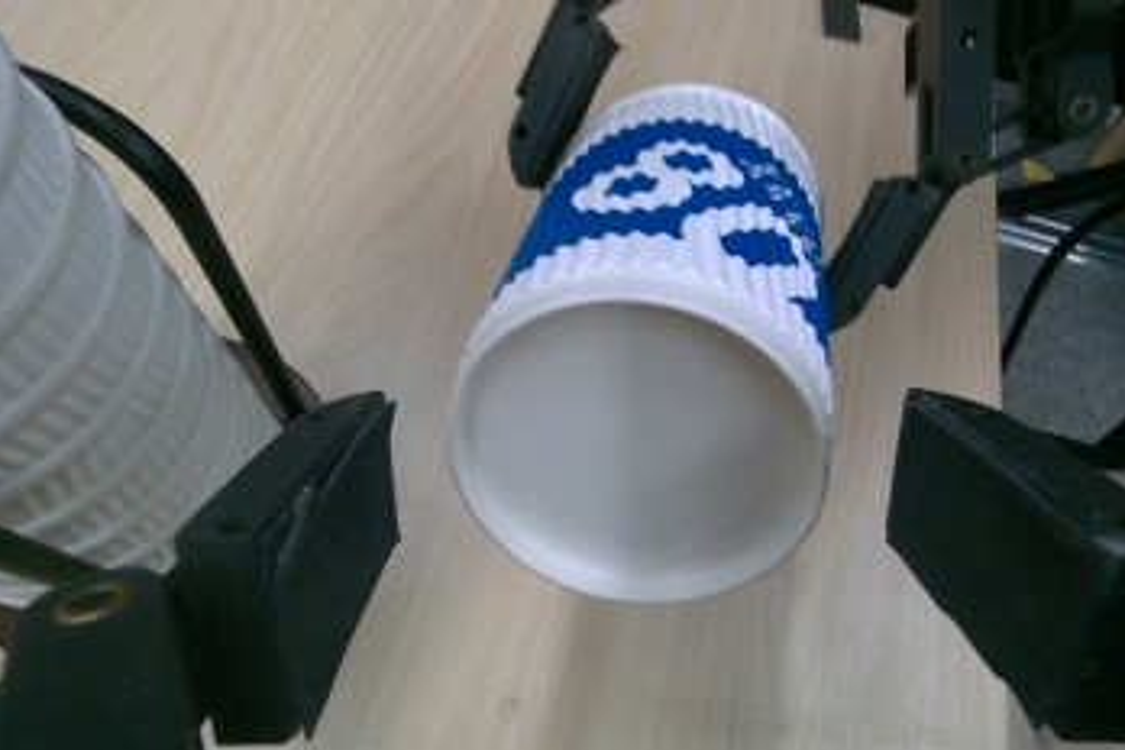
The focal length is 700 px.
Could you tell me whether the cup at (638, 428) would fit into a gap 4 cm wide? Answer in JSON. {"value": false}
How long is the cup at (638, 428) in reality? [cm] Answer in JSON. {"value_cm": 9.8}
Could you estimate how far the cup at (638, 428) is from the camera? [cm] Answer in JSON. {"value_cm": 10.7}
